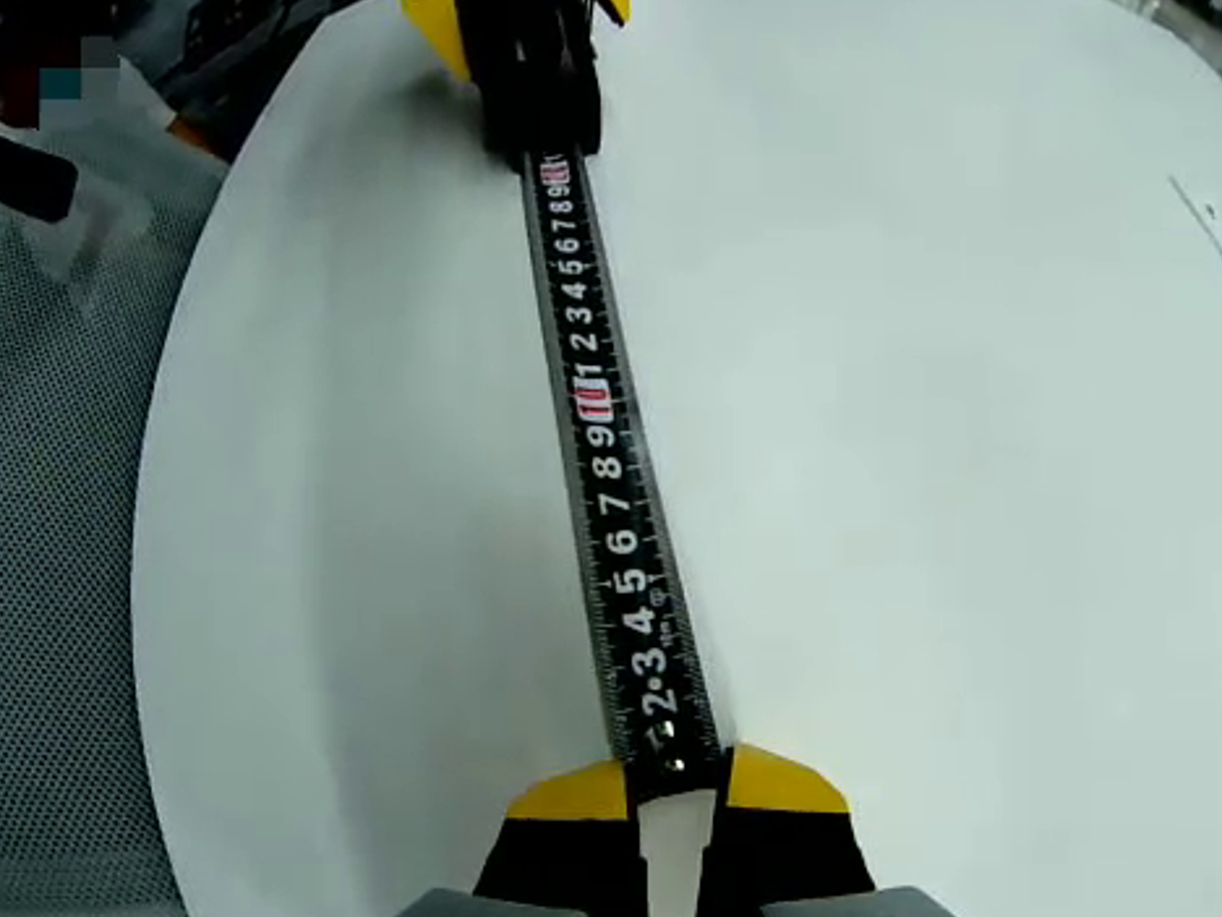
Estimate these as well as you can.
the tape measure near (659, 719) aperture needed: 0.02 m.
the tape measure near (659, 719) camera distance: 0.11 m.
